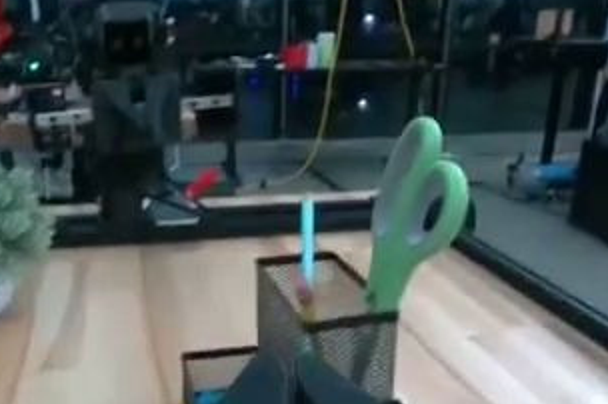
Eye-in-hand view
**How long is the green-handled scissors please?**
roughly 9 centimeters

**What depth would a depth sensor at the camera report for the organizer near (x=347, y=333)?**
roughly 33 centimeters

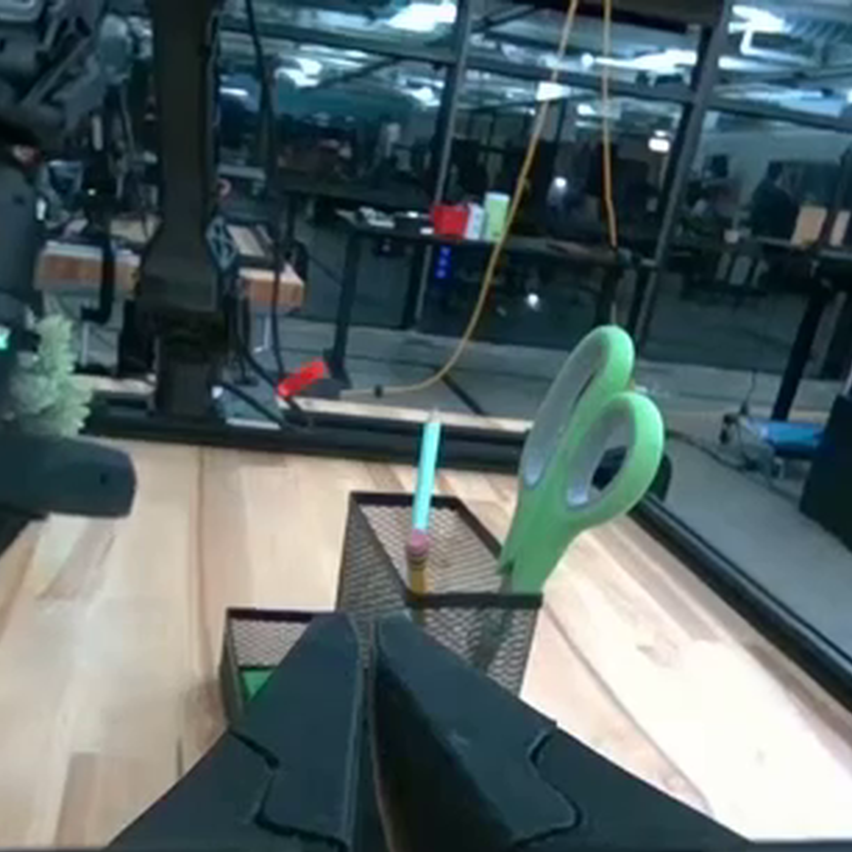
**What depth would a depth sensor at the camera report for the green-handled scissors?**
roughly 31 centimeters

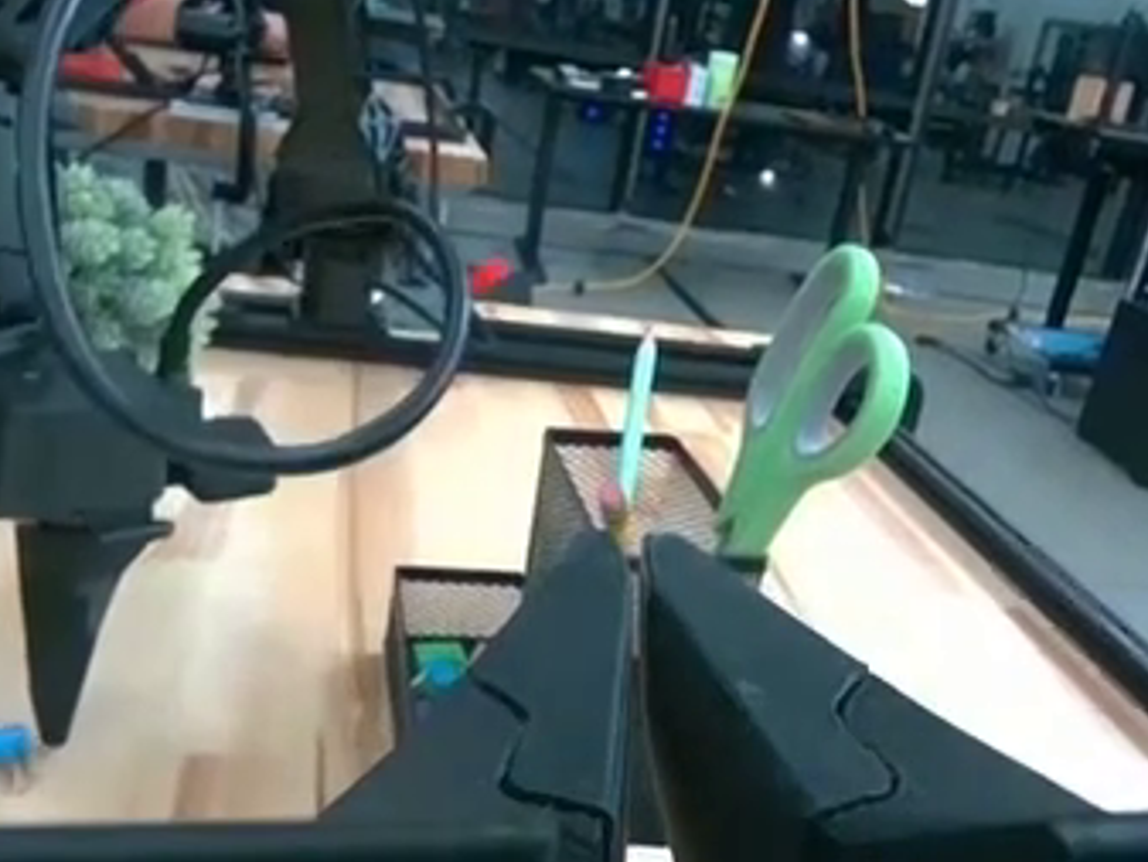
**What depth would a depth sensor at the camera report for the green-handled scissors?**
roughly 31 centimeters

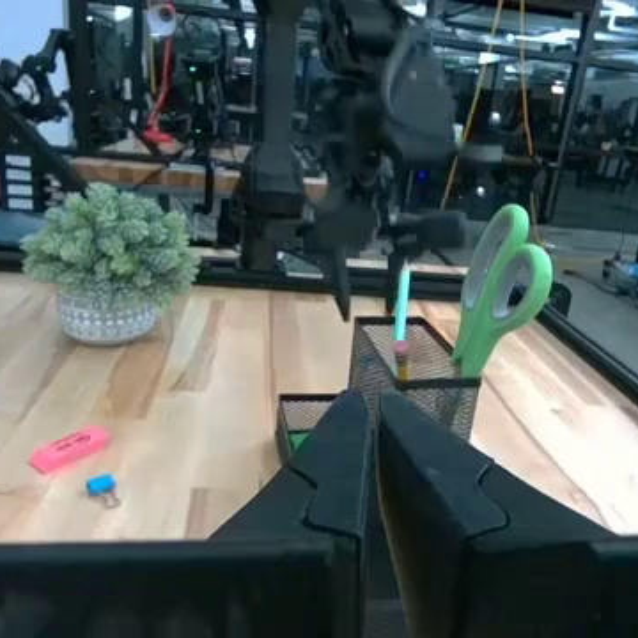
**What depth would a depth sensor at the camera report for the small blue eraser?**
roughly 36 centimeters

